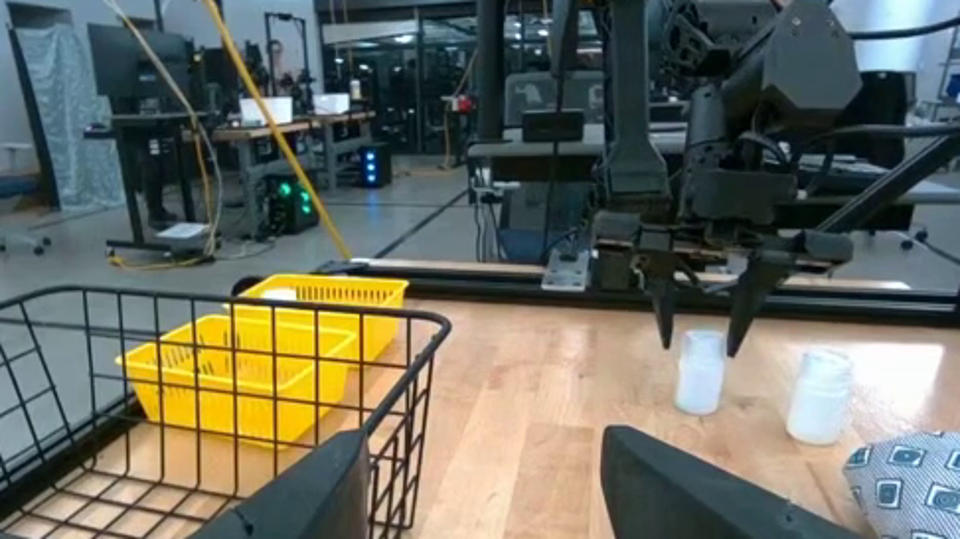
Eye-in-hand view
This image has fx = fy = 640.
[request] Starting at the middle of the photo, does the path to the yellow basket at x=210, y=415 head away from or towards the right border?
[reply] away from
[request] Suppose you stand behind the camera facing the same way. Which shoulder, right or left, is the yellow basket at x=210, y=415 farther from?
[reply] right
